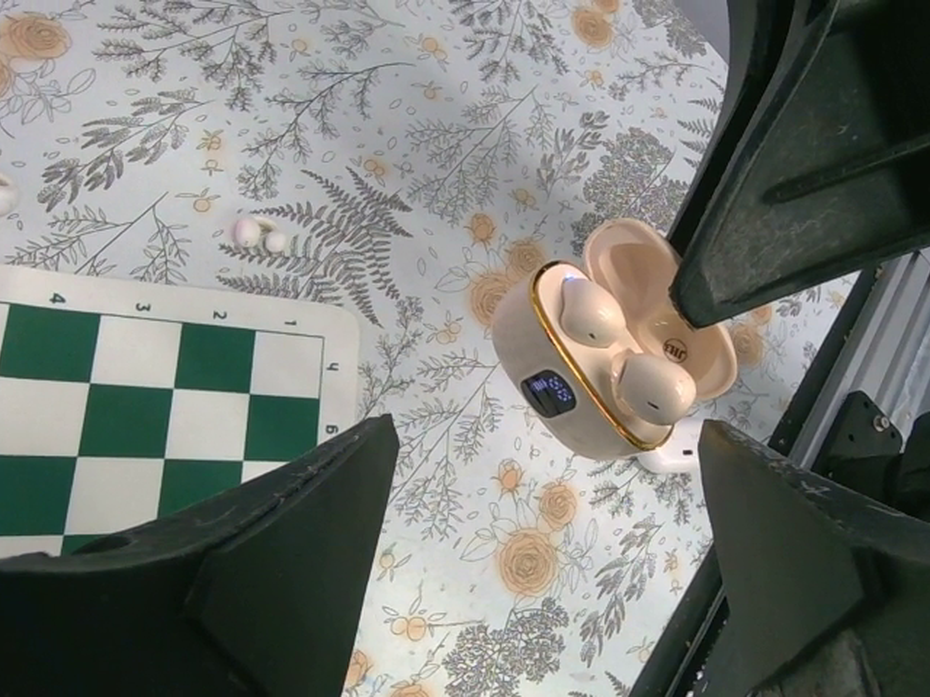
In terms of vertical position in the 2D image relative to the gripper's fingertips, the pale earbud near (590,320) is further up.
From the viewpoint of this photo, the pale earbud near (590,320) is 146 millimeters away.
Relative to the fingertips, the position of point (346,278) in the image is higher.
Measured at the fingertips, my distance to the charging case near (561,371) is 16 millimeters.
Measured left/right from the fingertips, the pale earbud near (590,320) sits 11 millimeters right.
